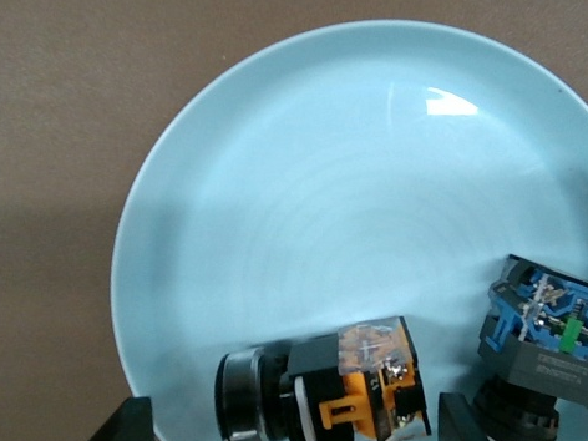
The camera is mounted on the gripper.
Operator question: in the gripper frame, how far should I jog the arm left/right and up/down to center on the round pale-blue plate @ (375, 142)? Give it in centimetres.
2.7 centimetres to the right, 9.0 centimetres up
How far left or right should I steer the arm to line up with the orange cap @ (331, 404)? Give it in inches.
0.4 inches to the right
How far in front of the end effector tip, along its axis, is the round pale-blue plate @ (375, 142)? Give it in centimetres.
1.6 centimetres
